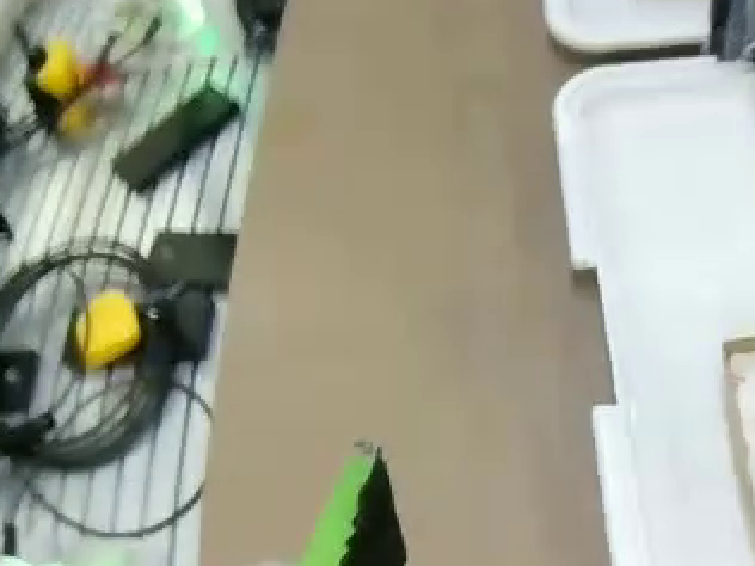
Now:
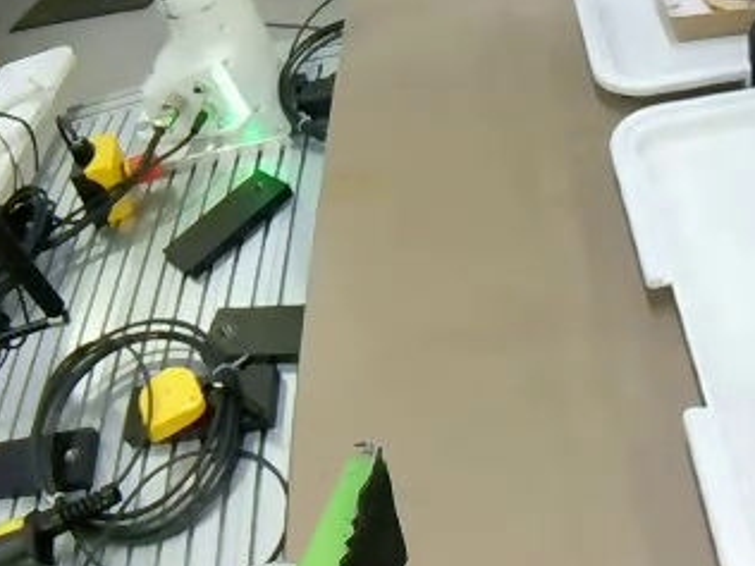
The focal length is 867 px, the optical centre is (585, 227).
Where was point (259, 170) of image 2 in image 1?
[209, 83]
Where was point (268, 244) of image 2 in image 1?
[213, 163]
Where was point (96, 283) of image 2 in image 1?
[44, 193]
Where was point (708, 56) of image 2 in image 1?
[668, 12]
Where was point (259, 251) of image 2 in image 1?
[203, 170]
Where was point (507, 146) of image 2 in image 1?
[451, 94]
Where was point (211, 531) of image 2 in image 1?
[141, 461]
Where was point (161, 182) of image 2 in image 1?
[113, 87]
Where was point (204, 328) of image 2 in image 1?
[144, 251]
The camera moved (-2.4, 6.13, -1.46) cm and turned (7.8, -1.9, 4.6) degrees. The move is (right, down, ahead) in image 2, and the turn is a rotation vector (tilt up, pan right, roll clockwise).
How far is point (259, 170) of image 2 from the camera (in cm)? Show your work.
Same point in image 1: (209, 83)
Lens distortion: too large to triangulate
Depth by eye: about 94.9 cm
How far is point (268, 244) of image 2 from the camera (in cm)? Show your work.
Same point in image 1: (213, 163)
Lens distortion: too large to triangulate
Depth by eye: about 88.1 cm
